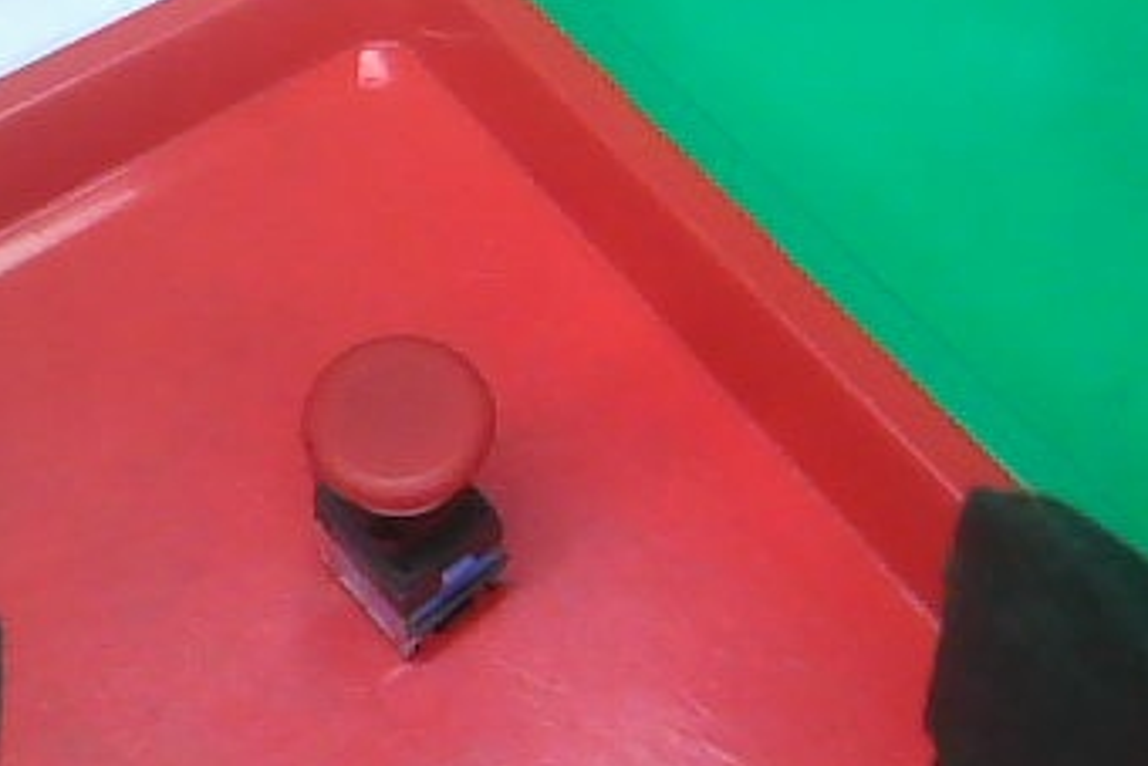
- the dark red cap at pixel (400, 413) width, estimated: 3.6 cm
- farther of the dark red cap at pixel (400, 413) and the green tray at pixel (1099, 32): the green tray
